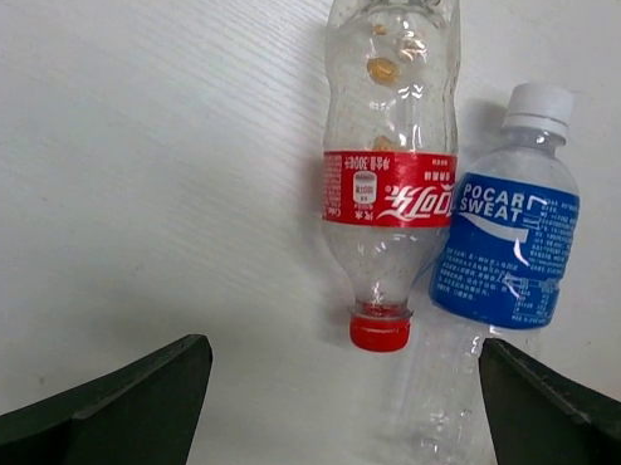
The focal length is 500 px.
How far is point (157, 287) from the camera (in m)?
0.242
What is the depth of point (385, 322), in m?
0.235
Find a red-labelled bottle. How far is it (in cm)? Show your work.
Position in the image: (392, 42)
Opposite edges: (325, 168), (453, 169)
Apparent span = √((453 - 325)² + (169 - 168)²) = 128 px
Physical span ≈ 5.5 cm
Distance = focal length × physical span / apparent span = 500 × 5.5 / 128 = 21.5 cm
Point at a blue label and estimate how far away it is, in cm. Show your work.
Position in the image: (499, 272)
Opposite edges: (486, 322), (521, 183)
Apparent span = √((521 - 486)² + (322 - 183)²) = 143 px
Physical span ≈ 6.5 cm
Distance = focal length × physical span / apparent span = 500 × 6.5 / 143 = 22.7 cm
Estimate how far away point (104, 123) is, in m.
0.219
